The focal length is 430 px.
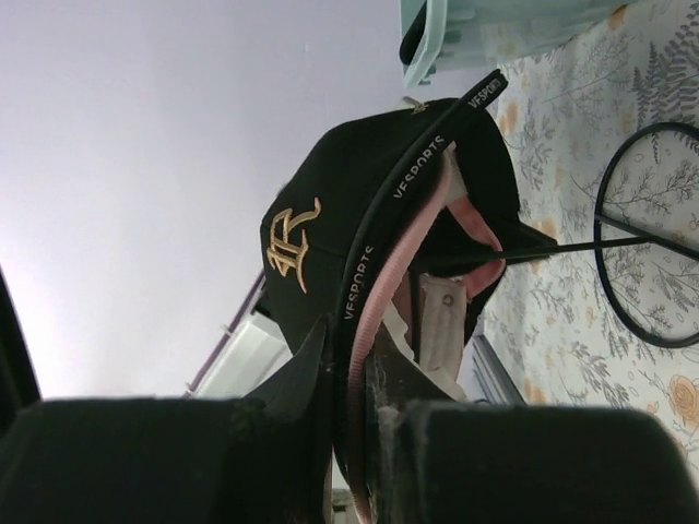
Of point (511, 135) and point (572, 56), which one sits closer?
point (572, 56)

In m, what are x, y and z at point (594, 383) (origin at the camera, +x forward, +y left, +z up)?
(0.373, -0.213, -0.103)

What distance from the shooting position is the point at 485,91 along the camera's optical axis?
12.2cm

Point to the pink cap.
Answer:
[482, 235]

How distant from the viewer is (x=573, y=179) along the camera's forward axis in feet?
1.268

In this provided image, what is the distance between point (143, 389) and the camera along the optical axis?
0.901 m

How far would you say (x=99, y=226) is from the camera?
2.601ft

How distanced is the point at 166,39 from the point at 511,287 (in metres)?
0.663

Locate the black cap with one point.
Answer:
(360, 186)

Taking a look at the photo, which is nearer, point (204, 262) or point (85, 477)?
point (85, 477)

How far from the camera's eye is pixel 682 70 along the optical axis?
0.248 meters

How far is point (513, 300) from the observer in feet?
1.899

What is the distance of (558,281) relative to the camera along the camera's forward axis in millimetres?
434

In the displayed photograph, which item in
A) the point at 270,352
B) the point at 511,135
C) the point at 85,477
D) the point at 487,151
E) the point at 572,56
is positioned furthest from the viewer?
the point at 511,135

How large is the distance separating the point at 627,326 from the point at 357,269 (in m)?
0.287

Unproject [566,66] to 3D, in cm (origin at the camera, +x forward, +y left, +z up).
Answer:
(38.8, -19.5, 18.5)

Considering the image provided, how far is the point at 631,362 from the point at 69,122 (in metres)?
0.880

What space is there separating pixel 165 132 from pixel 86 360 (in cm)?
51.3

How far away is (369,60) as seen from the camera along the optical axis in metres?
0.683
